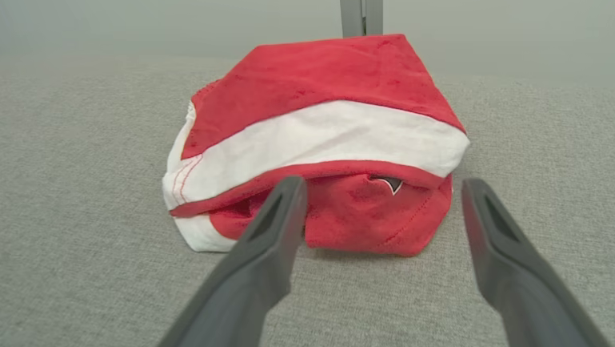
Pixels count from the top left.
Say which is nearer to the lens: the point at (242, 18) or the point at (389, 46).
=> the point at (389, 46)
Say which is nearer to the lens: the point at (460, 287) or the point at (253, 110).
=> the point at (460, 287)
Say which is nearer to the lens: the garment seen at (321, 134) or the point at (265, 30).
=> the garment seen at (321, 134)
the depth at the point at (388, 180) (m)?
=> The camera is 0.197 m from the point at (388, 180).
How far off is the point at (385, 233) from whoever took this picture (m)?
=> It's about 0.198 m away.
